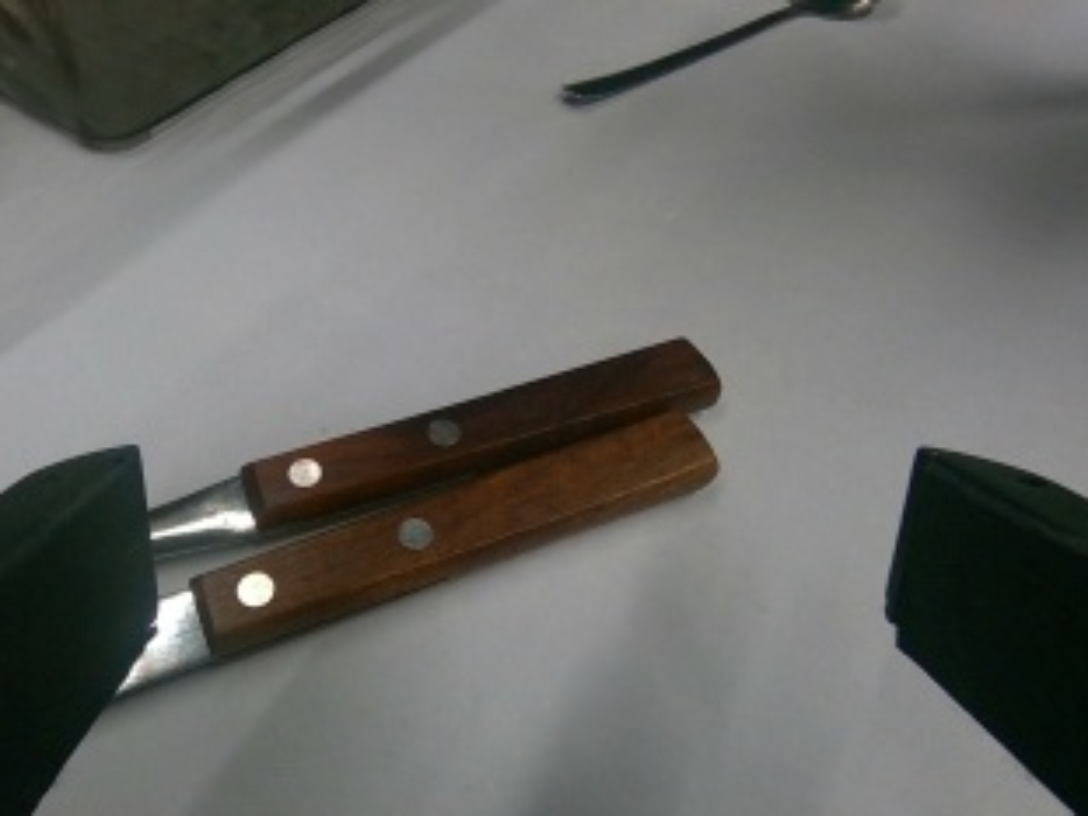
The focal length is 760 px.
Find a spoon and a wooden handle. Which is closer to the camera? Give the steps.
Spoon: at (596, 89), depth ≈ 24.0 cm
Wooden handle: at (418, 544), depth ≈ 13.0 cm
Compare the depths: 13.0 < 24.0
Answer: wooden handle
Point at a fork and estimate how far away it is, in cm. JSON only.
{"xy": [344, 474], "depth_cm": 13.7}
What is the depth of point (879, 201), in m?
0.225
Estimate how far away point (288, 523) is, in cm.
13.4
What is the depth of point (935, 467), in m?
0.076
